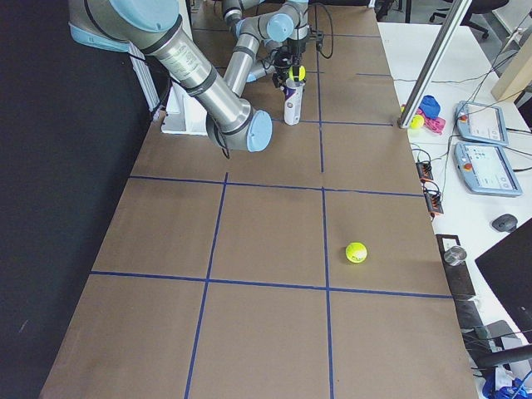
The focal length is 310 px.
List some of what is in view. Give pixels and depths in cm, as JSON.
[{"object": "aluminium frame post", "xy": [453, 18], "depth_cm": 102.9}, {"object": "black computer mouse", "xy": [504, 223], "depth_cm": 123.3}, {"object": "blue cloth", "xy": [429, 105], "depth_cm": 167.1}, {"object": "black computer monitor", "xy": [507, 266], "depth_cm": 88.4}, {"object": "small metal cup", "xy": [454, 255], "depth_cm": 107.9}, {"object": "pink cloth", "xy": [437, 125], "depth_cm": 157.3}]
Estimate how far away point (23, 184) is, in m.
0.819
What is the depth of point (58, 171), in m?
0.958
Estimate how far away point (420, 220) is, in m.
1.153
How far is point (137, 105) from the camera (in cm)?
147.5
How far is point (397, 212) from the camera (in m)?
1.175
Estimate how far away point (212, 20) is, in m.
2.020
